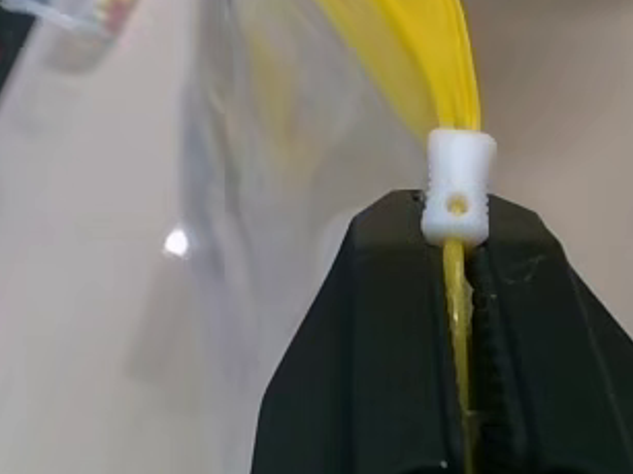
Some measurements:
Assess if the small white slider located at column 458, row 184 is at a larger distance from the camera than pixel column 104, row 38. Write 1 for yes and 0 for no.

0

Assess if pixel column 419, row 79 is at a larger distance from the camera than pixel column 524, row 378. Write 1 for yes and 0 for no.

1

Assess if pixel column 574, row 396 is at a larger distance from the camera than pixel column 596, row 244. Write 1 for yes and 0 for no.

0

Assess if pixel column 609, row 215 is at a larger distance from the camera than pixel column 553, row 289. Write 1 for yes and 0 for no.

1

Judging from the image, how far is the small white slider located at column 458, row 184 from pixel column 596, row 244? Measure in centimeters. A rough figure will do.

About 9 centimeters.

